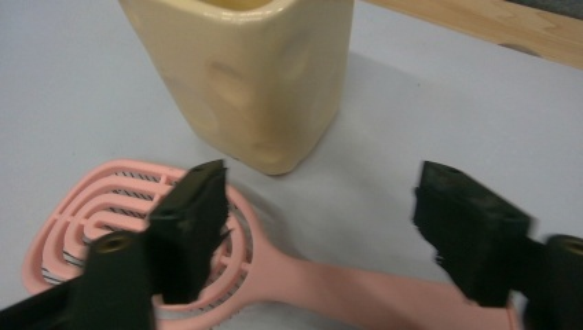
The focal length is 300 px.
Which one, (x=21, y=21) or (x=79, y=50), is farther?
(x=21, y=21)

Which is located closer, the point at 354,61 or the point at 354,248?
the point at 354,248

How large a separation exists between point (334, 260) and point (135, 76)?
0.211 metres

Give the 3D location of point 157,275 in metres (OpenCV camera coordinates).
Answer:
(-0.030, 0.025, 0.067)

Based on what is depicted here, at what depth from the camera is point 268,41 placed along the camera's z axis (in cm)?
10.1

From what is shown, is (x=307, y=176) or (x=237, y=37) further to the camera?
(x=307, y=176)

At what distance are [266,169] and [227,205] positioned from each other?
80 mm

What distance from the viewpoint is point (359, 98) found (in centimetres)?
21.7

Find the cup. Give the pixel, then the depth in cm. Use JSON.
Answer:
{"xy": [255, 76], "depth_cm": 11.1}

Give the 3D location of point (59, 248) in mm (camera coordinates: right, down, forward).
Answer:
(-113, 41, 145)

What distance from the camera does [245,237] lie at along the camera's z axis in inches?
5.67

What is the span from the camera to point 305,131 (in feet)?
0.529

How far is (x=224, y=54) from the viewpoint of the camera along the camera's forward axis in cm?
10.5

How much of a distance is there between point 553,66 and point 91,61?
36.9 centimetres

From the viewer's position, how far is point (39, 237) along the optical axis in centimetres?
15.0

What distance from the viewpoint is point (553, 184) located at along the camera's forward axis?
6.88 inches

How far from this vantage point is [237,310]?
13.0cm

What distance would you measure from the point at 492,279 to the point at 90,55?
318 mm
